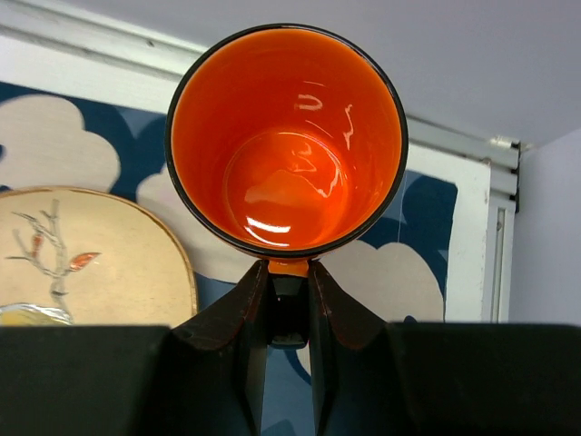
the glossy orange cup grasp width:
83 mm
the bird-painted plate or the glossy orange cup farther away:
the bird-painted plate
